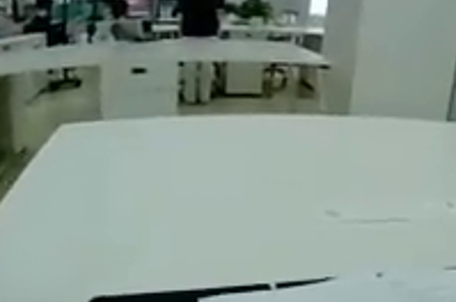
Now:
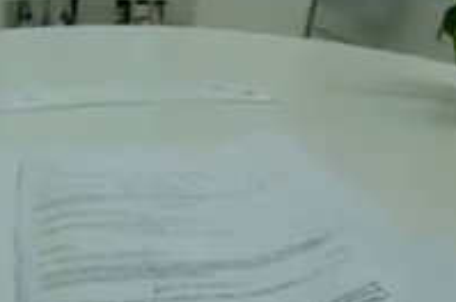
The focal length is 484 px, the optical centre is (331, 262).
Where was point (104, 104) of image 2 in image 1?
[384, 221]
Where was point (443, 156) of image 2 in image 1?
out of view
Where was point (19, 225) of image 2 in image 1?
out of view
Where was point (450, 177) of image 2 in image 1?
out of view
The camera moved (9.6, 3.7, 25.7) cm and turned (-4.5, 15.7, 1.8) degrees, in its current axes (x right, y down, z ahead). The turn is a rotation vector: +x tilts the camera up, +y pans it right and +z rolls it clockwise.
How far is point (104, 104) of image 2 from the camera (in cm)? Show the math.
Match in image 1: (384, 221)
Lens distortion: too large to triangulate
Estimated depth ≈ 38.7 cm
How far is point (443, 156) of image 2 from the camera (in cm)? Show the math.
Match in image 1: out of view, so can't triangulate
Estimated depth ≈ 44.7 cm
